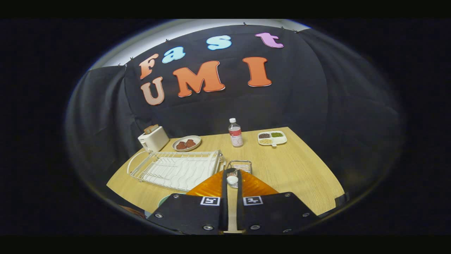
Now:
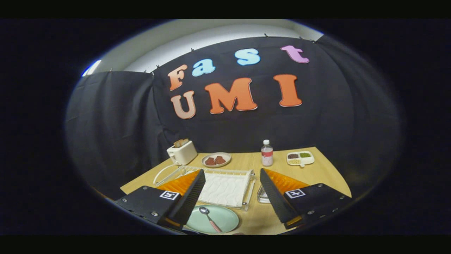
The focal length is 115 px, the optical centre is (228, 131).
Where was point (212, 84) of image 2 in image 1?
[180, 69]
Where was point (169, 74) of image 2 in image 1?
[140, 64]
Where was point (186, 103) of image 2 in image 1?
[155, 89]
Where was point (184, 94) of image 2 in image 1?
[153, 81]
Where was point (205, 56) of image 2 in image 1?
[177, 44]
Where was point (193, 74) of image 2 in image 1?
[163, 61]
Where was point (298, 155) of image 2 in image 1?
[270, 135]
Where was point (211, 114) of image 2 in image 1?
[180, 98]
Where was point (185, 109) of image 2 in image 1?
[154, 95]
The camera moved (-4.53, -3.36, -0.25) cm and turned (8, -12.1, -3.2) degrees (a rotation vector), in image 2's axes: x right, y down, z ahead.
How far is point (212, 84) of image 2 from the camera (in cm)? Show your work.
Match in image 1: (180, 69)
Lens distortion: too large to triangulate
Estimated depth ≈ 76.4 cm
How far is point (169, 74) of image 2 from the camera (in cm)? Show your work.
Match in image 1: (140, 64)
Lens distortion: too large to triangulate
Estimated depth ≈ 85.8 cm
